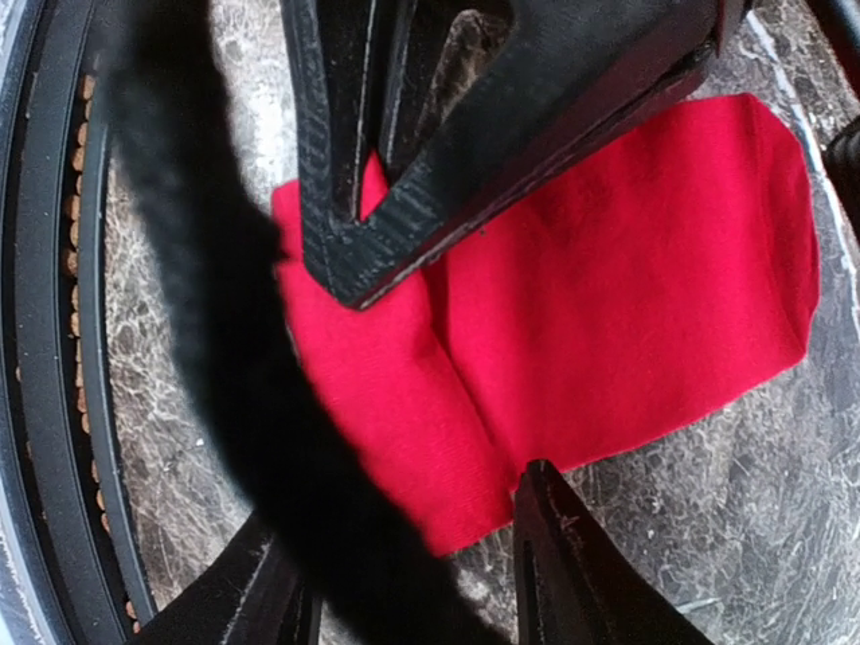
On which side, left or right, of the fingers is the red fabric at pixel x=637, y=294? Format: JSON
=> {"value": "right"}
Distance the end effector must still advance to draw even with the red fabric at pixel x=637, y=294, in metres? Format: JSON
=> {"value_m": 0.04}
